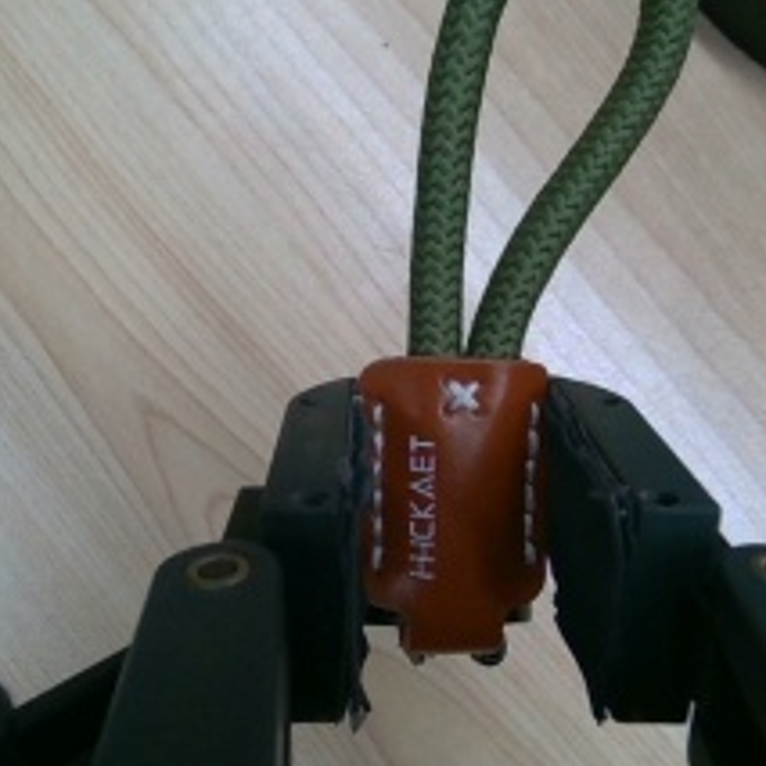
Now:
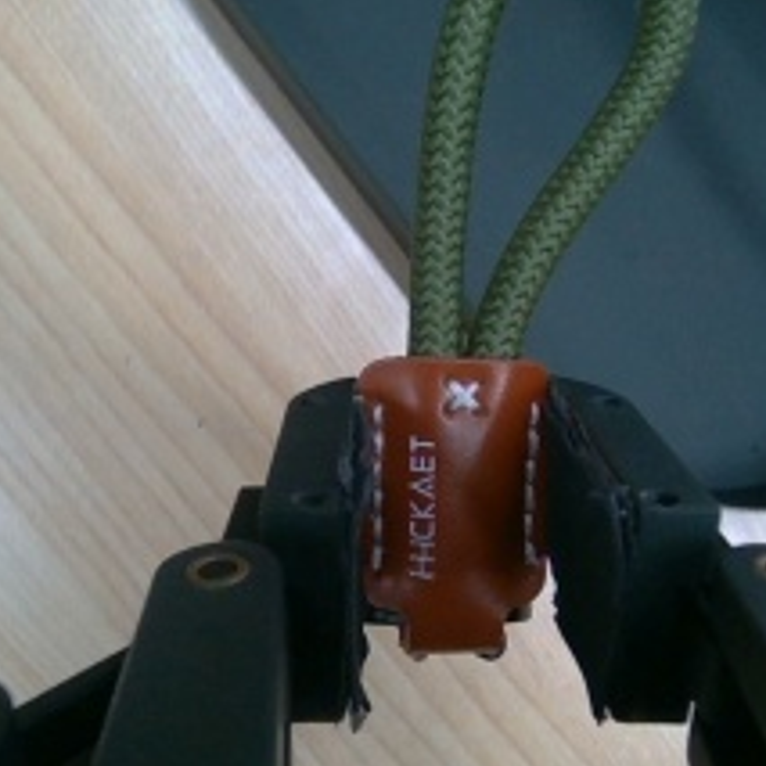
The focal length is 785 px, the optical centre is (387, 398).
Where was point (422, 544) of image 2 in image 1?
moved
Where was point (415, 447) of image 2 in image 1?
moved
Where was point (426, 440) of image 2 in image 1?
moved
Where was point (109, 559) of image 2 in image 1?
[290, 179]
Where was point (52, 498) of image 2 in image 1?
[231, 117]
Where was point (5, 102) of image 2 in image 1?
out of view
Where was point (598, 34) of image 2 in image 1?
out of view
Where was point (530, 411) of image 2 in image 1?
on the gripper
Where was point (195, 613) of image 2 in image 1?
on the gripper
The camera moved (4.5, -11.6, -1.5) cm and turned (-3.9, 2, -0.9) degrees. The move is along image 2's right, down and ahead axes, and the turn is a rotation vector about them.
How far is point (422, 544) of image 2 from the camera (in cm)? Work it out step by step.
Match in image 1: it moved, so can't triangulate
Estimated depth ≈ 9.4 cm
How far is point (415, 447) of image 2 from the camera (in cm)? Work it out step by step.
Match in image 1: it moved, so can't triangulate
Estimated depth ≈ 9.4 cm
